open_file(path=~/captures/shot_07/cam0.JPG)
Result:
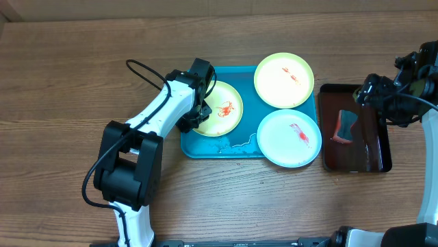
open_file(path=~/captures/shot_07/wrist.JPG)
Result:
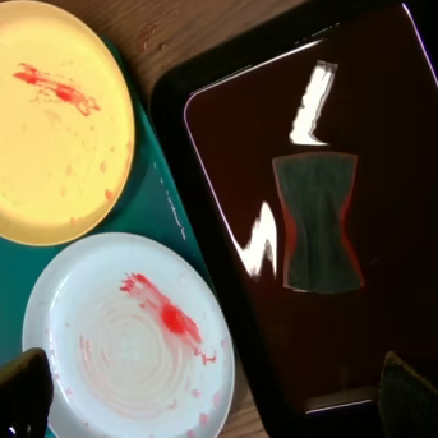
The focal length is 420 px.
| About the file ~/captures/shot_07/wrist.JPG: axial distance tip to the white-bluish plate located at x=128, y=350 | 186mm |
